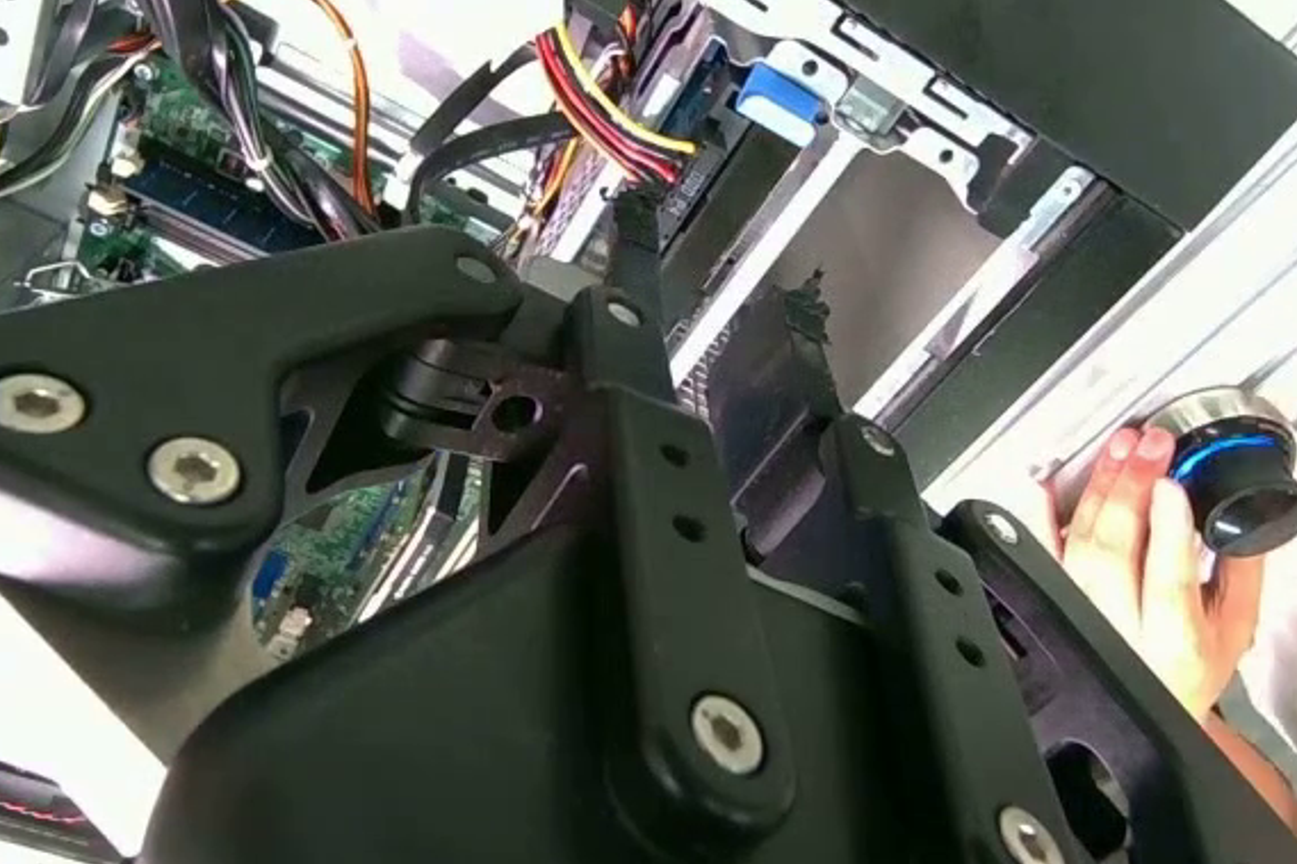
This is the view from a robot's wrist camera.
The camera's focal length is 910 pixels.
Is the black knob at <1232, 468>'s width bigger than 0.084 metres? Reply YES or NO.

NO

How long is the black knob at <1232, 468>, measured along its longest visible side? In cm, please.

7.5 centimetres

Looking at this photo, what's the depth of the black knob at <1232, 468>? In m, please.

0.396 metres

